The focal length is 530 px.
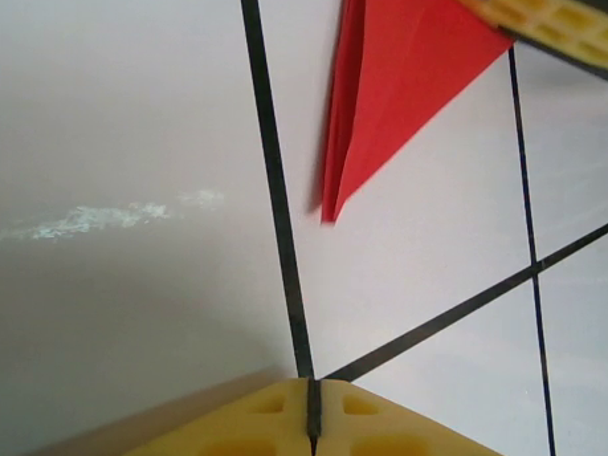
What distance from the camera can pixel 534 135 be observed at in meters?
0.168

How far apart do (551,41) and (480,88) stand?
0.84 inches

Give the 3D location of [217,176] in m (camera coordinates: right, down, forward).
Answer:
(-0.014, -0.009, 0.088)

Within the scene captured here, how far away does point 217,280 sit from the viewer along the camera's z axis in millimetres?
88

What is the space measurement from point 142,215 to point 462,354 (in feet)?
0.313

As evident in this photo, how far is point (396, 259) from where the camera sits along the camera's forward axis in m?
0.119

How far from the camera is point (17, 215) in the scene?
6.7 cm

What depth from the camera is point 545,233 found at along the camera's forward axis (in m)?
0.172

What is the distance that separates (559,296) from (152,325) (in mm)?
148

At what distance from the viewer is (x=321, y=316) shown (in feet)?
0.340

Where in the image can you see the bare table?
(311, 404)

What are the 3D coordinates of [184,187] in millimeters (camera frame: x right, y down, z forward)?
(-19, -6, 84)

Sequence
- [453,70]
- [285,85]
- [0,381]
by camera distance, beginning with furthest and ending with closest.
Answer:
[453,70] > [285,85] > [0,381]

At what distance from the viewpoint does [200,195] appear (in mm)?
86

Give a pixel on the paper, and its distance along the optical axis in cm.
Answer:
(408,55), 12.2 cm

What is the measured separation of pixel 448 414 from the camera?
13.3 cm

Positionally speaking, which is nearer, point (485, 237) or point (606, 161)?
point (485, 237)

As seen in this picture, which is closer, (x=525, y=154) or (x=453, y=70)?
(x=453, y=70)

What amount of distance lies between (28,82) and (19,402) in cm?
4.2
